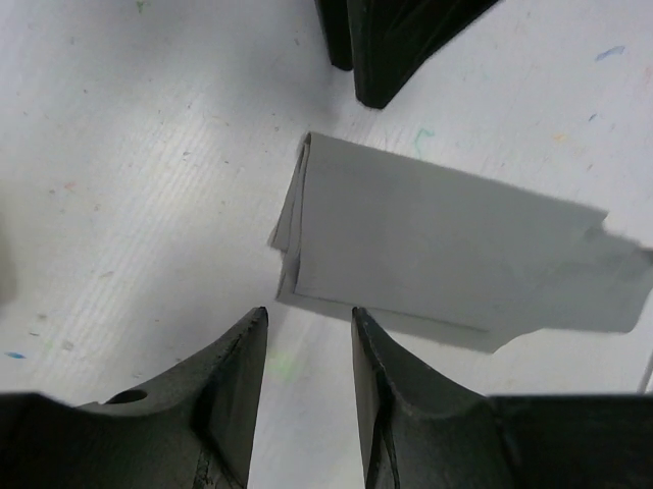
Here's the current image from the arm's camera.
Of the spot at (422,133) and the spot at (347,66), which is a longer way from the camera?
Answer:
the spot at (422,133)
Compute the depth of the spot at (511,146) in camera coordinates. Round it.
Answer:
23cm
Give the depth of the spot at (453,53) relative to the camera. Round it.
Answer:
22cm
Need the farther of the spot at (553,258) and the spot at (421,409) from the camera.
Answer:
the spot at (553,258)
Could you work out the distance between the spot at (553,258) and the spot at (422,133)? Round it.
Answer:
12cm
